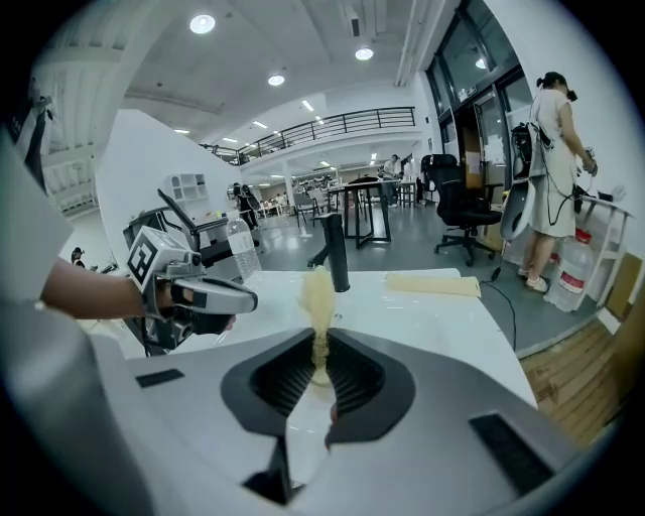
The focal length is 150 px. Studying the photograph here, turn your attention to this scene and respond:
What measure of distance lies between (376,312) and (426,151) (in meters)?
6.11

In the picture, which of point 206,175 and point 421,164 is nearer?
point 206,175

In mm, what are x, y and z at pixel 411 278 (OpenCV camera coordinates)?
(201, 59, 315)

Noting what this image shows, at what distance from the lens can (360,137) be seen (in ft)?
15.03

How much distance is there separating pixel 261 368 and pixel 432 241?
2.22 meters

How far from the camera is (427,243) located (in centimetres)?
169.4

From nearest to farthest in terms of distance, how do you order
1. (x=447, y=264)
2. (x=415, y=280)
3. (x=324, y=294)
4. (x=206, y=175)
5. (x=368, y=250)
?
1. (x=324, y=294)
2. (x=415, y=280)
3. (x=447, y=264)
4. (x=368, y=250)
5. (x=206, y=175)

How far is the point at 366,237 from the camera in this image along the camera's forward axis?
2.04 m

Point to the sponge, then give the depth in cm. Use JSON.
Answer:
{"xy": [319, 297], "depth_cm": 11.6}

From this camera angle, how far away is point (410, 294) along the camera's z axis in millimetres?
297

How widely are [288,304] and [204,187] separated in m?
4.54

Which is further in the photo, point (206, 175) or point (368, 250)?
point (206, 175)

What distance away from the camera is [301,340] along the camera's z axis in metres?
0.09

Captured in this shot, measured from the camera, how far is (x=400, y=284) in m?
0.32

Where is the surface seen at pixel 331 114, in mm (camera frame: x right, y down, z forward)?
(290, -5373, 4668)

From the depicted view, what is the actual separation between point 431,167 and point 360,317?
197.0 centimetres

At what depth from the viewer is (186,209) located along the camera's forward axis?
9.143 feet

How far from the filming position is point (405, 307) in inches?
10.89
